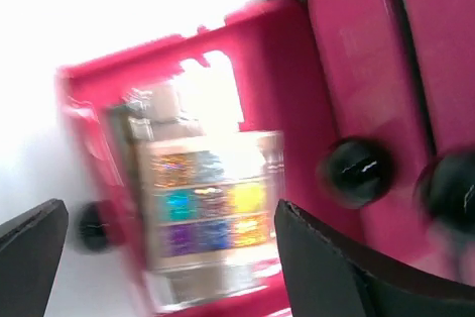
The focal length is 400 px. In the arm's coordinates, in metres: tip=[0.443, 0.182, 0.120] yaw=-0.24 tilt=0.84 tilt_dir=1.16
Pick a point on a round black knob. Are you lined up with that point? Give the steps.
Round black knob: pixel (358, 170)
Going straight down, the gripper lands at: (152, 189)
Error right in the image ≈ 0.078 m
Error up in the image ≈ 0.015 m
Image right, in the arm's axes = (cos(yaw), sin(yaw)) = (cos(-0.24), sin(-0.24)) = (0.971, -0.238)
Image up, in the arm's axes = (-sin(yaw), cos(yaw)) = (0.238, 0.971)
Move = error right × image right + error up × image up = 0.078 × (0.971, -0.238) + 0.015 × (0.238, 0.971) = (0.079, -0.004) m
Target = tip + move = (0.443, 0.182) + (0.079, -0.004) = (0.522, 0.178) m
Length of the move = √(0.079² + (-0.004)²) = 0.079 m
Lined up (within 0.02 m)? 0.079 ≥ 0.02, so no
